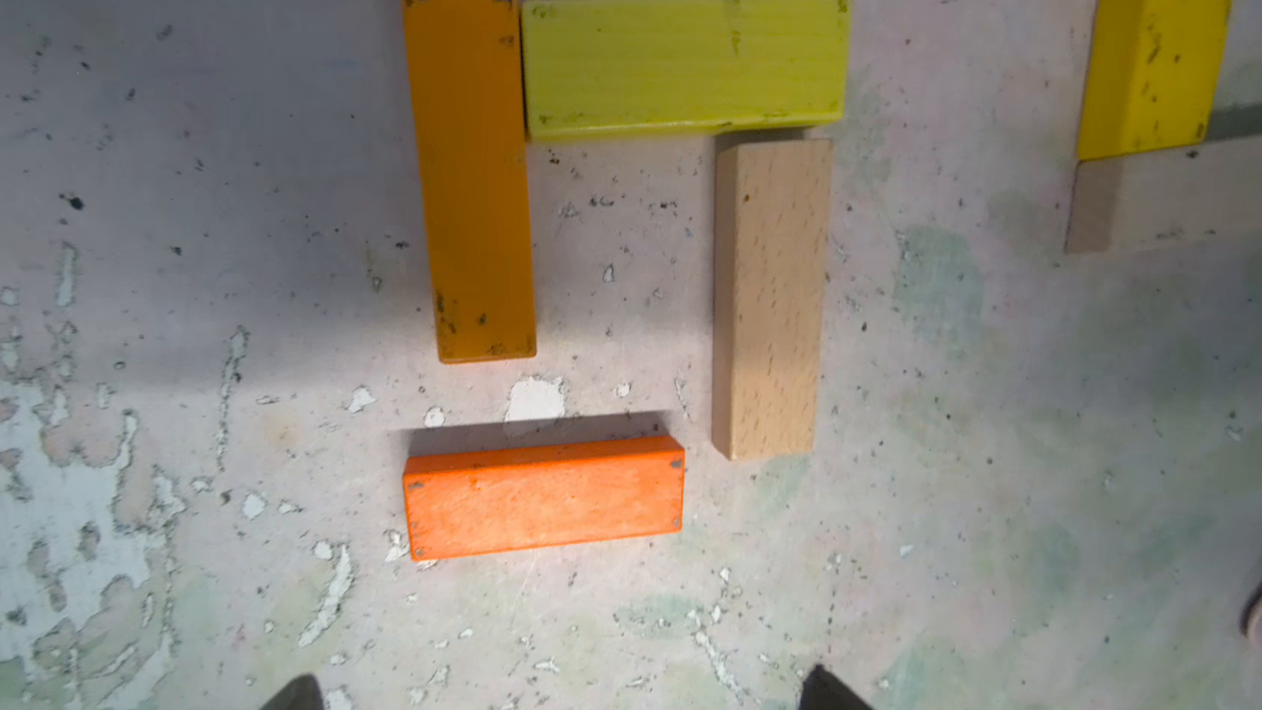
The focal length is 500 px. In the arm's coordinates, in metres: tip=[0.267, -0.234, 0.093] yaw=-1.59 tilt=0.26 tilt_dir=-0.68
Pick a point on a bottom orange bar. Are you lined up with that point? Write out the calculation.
Bottom orange bar: at (543, 497)
Going straight down, the gripper lands at: (525, 508)
Gap right in the picture ≈ 0.005 m
Gap up in the picture ≈ 0.003 m
Picture right, in the arm's axes = (cos(yaw), sin(yaw)) = (cos(-1.59), sin(-1.59)) = (-0.019, -1.000)
Picture up, in the arm's axes = (-sin(yaw), cos(yaw)) = (1.000, -0.019)
Move = gap right * picture right + gap up * picture up = 0.005 * (-0.019, -1.000) + 0.003 * (1.000, -0.019) = (0.003, -0.005) m
Goal = tip + move = (0.267, -0.234) + (0.003, -0.005) = (0.270, -0.239) m
Length of the move = sqrt(0.003^2 + (-0.005)^2) = 0.006 m
Lined up (within 0.02 m)? 0.006 < 0.02, so yes
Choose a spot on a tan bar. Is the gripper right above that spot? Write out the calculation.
Tan bar: at (769, 294)
Going straight down, the gripper lands at: (525, 508)
Gap right in the picture ≈ 0.074 m
Gap up in the picture ≈ 0.061 m
Picture right, in the arm's axes = (cos(yaw), sin(yaw)) = (cos(-1.59), sin(-1.59)) = (-0.019, -1.000)
Picture up, in the arm's axes = (-sin(yaw), cos(yaw)) = (1.000, -0.019)
Move = gap right * picture right + gap up * picture up = 0.074 * (-0.019, -1.000) + 0.061 * (1.000, -0.019) = (0.060, -0.075) m
Goal = tip + move = (0.267, -0.234) + (0.060, -0.075) = (0.327, -0.309) m
Length of the move = sqrt(0.060^2 + (-0.075)^2) = 0.096 m
Lined up (within 0.02 m)? 0.096 >= 0.02, so no
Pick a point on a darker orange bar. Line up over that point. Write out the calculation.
Darker orange bar: at (476, 170)
Going straight down, the gripper lands at: (525, 508)
Gap right in the picture ≈ -0.012 m
Gap up in the picture ≈ 0.093 m
Picture right, in the arm's axes = (cos(yaw), sin(yaw)) = (cos(-1.59), sin(-1.59)) = (-0.019, -1.000)
Picture up, in the arm's axes = (-sin(yaw), cos(yaw)) = (1.000, -0.019)
Move = gap right * picture right + gap up * picture up = -0.012 * (-0.019, -1.000) + 0.093 * (1.000, -0.019) = (0.093, 0.010) m
Goal = tip + move = (0.267, -0.234) + (0.093, 0.010) = (0.360, -0.224) m
Length of the move = sqrt(0.093^2 + 0.010^2) = 0.094 m
Lined up before moving (within 0.02 m)? 0.094 >= 0.02, so no
